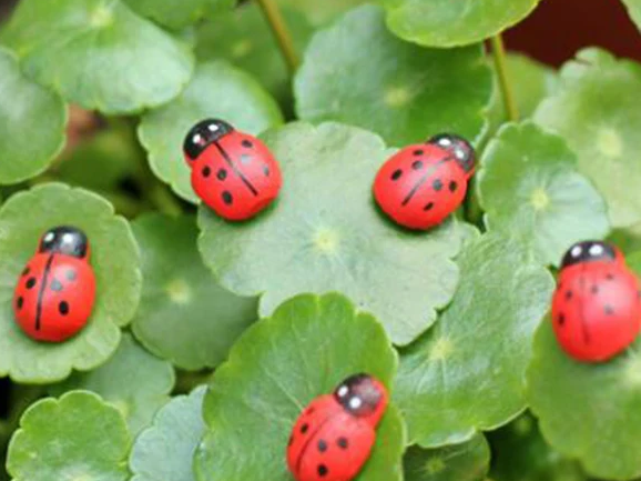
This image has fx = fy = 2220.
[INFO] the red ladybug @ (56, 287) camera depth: 23.3 cm
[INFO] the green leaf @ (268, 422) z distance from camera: 22.2 cm
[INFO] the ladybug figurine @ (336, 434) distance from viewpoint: 21.0 cm
